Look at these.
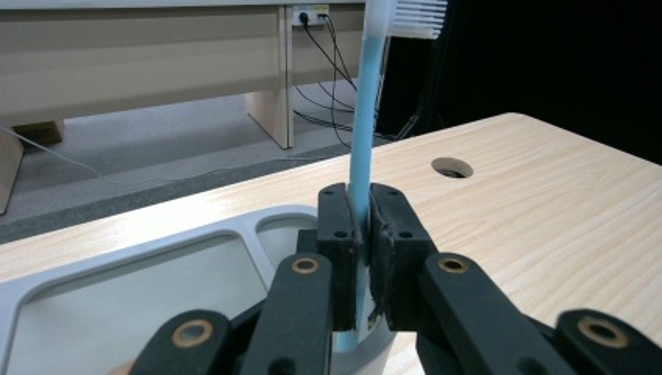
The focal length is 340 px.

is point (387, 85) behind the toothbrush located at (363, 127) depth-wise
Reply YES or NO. YES
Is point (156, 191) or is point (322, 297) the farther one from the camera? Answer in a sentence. When point (156, 191) and point (322, 297) are compared by camera distance, the farther is point (156, 191).
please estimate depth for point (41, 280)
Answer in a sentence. The distance from the camera to point (41, 280) is 11.2cm.
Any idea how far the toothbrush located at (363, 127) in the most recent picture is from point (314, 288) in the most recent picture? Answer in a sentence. The vector from the toothbrush located at (363, 127) in the most recent picture to point (314, 288) in the most recent picture has a length of 4.8cm.
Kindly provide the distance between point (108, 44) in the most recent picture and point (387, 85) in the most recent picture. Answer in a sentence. The 3D distance between point (108, 44) in the most recent picture and point (387, 85) in the most recent picture comes to 104.6cm.
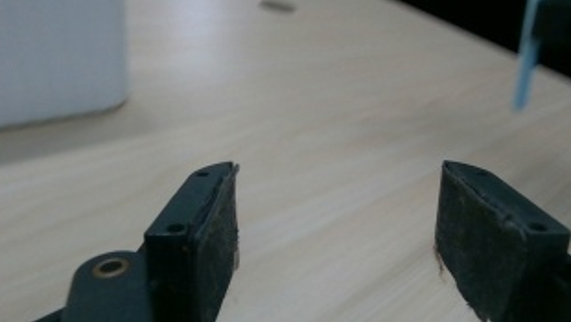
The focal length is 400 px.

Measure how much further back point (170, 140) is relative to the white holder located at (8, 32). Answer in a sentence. The difference in camera distance, point (170, 140) minus the white holder located at (8, 32), is 4.5cm.
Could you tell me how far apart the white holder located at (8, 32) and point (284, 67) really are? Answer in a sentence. The estimated distance from point (284, 67) to the white holder located at (8, 32) is 21.4cm.
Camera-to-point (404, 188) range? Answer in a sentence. In this image, the depth of point (404, 188) is roughly 25.0cm.
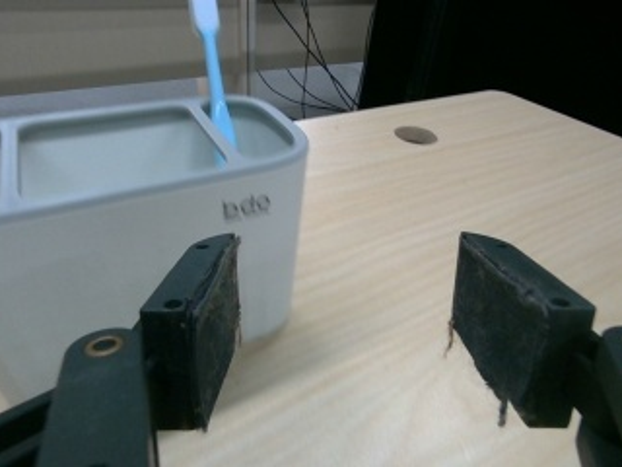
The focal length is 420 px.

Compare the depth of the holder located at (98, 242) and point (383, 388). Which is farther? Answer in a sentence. Between the holder located at (98, 242) and point (383, 388), the greater distance from the camera belongs to point (383, 388).
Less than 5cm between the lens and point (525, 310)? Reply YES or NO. NO
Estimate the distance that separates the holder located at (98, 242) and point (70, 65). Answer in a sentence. Going straight from the holder located at (98, 242) to point (70, 65) covers 145.5cm.
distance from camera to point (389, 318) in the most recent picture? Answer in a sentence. Point (389, 318) in the most recent picture sits 25.6cm from the camera.
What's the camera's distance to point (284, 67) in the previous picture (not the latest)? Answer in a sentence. Point (284, 67) in the previous picture (not the latest) has a depth from the camera of 36.7cm.
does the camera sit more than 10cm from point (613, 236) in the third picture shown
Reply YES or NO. YES
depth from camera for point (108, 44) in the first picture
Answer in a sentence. Measured from the camera, point (108, 44) in the first picture is 115.5cm away.
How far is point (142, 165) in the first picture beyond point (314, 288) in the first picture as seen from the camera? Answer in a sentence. Subtracting the depth of point (314, 288) in the first picture from that of point (142, 165) in the first picture gives 152.8cm.
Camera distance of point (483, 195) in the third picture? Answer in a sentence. Along the camera's viewing axis, point (483, 195) in the third picture is 38.4cm out.
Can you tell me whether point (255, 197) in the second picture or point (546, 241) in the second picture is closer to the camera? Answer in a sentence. For point (255, 197) in the second picture versus point (546, 241) in the second picture, closer to the camera is point (546, 241) in the second picture.
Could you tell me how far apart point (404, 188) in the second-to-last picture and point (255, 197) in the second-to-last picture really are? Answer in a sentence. The 3D distance between point (404, 188) in the second-to-last picture and point (255, 197) in the second-to-last picture comes to 9.6cm.
